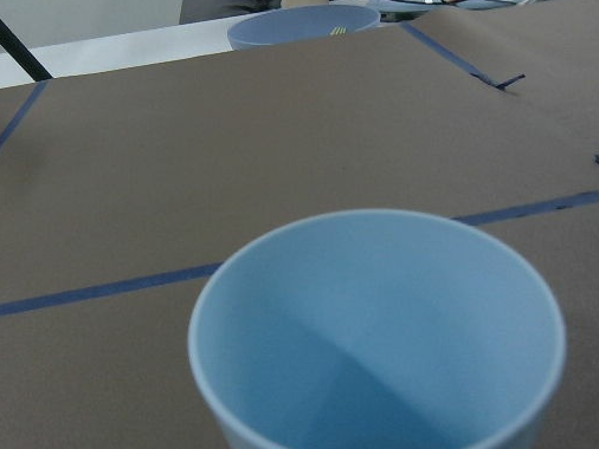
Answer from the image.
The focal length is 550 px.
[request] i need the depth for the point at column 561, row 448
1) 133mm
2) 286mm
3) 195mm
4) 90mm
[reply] 3
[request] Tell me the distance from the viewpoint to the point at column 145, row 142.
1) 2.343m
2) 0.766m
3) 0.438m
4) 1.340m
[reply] 3
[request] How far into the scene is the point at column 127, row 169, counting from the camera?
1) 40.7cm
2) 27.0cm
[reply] 1
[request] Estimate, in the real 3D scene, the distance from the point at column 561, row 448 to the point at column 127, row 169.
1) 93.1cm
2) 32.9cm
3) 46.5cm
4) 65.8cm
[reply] 2
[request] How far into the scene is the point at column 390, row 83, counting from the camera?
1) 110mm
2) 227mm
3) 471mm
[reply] 3
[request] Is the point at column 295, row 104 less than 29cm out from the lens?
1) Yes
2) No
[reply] 2
